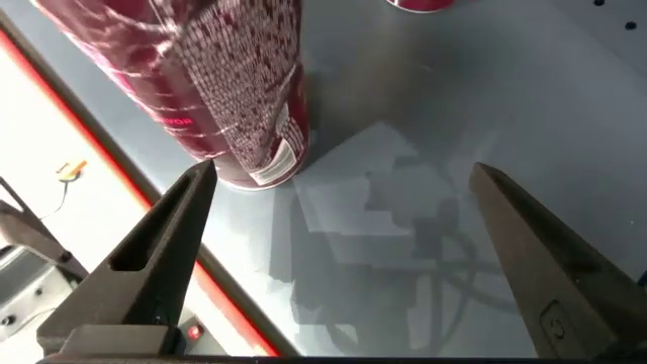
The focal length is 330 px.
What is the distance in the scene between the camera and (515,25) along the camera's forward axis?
0.257 metres

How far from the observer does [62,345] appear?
6.1 centimetres

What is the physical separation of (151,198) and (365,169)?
14.3 cm

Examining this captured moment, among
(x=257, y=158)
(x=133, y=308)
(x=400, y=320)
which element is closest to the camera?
(x=133, y=308)

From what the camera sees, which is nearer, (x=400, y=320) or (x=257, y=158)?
(x=257, y=158)

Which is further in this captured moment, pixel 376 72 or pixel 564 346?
pixel 376 72

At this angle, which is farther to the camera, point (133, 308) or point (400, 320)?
point (400, 320)

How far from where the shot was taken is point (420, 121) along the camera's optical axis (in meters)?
0.234

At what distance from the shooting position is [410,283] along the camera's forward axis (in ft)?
0.679

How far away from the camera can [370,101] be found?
0.237m

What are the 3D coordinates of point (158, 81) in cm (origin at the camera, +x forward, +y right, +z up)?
(8.7, -4.3, 2.6)

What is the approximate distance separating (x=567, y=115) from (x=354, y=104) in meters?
0.158

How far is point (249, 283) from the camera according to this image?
20.4 cm

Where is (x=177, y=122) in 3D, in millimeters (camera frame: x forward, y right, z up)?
(109, -48, 19)

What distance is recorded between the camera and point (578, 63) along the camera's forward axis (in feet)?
0.824

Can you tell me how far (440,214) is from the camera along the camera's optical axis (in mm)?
218

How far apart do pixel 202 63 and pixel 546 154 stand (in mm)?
241

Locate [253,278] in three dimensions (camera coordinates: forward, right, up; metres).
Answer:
(0.205, -0.042, -0.061)

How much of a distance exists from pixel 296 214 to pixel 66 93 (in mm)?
188

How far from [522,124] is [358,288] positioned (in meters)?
0.166

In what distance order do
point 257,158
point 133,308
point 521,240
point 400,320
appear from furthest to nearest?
point 400,320
point 257,158
point 521,240
point 133,308

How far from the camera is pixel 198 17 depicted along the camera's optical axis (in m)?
0.075

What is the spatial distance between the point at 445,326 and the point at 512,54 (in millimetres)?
205
